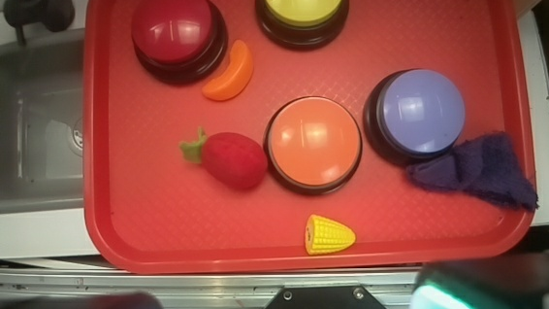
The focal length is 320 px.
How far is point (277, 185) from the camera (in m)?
0.285
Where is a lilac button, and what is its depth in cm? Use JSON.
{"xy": [421, 111], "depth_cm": 25.5}
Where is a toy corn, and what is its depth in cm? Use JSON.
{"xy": [329, 235], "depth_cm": 26.6}
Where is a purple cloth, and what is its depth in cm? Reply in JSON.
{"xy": [476, 170], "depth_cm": 26.5}
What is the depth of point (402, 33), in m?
0.290
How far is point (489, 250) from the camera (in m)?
0.272
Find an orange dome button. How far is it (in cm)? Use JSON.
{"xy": [313, 143], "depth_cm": 25.7}
